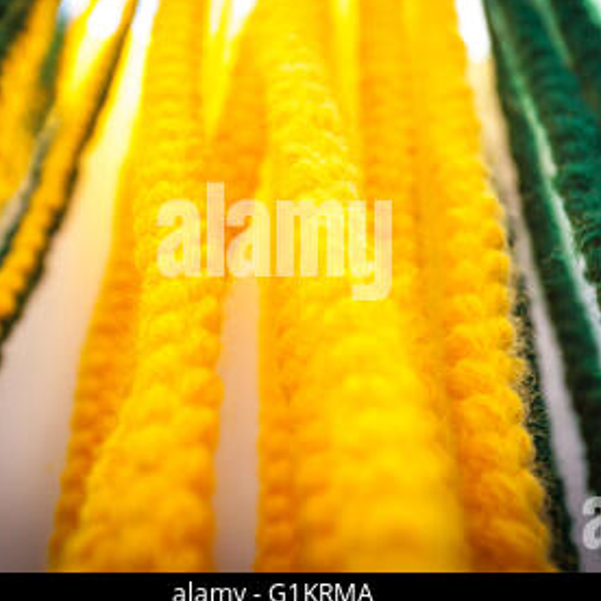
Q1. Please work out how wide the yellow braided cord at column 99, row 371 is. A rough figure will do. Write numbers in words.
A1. nine millimetres

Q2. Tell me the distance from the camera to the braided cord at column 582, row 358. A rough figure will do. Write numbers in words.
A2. one hundred sixteen millimetres

